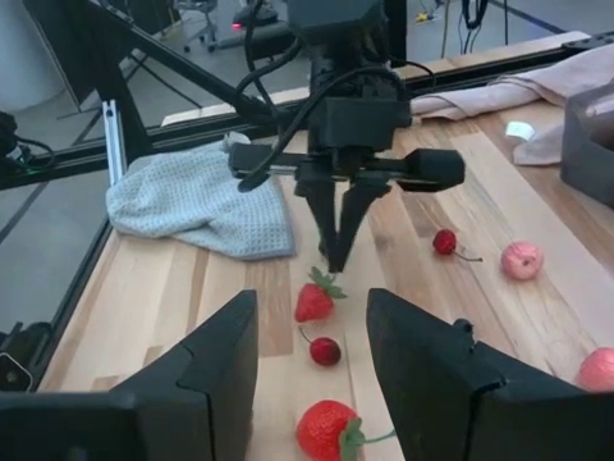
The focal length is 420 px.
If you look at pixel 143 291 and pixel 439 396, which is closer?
pixel 439 396

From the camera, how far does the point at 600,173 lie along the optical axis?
40.6cm

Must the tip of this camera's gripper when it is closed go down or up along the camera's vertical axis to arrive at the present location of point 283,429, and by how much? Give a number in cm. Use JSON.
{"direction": "down", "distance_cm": 12.1}

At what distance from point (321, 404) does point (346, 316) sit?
0.099 meters

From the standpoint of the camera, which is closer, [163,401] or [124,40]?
[163,401]

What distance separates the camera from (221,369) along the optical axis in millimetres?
64

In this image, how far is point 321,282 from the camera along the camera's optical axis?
1.223 feet

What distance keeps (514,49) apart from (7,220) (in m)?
2.681

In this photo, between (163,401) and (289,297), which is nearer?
(163,401)

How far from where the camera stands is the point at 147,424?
0.123 feet

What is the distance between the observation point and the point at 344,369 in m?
0.322

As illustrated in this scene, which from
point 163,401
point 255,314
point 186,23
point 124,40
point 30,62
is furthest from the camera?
point 186,23

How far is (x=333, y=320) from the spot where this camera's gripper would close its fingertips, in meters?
0.257

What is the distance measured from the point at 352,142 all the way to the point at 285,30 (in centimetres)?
73.4

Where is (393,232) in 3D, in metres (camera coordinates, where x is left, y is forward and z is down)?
(-0.087, 0.436, 0.002)

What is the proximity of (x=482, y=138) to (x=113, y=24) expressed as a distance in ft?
1.658

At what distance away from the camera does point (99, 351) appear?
0.369 m

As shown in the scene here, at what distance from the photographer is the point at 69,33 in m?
0.564

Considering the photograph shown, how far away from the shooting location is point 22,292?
71.36 inches

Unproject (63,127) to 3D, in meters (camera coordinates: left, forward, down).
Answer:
(1.985, 3.231, -0.839)

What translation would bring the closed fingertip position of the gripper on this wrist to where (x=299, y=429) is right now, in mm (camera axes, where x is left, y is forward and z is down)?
(7, 160, 110)

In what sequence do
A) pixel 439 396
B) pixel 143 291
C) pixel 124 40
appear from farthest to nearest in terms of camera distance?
pixel 124 40 > pixel 143 291 > pixel 439 396

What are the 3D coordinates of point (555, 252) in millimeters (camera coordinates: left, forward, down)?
(-218, 382, 20)

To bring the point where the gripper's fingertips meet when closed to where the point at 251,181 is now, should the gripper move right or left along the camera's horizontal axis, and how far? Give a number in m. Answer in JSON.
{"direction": "left", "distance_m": 0.048}

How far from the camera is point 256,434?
29.1 centimetres

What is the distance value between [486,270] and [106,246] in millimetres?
422

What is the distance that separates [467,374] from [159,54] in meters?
0.612
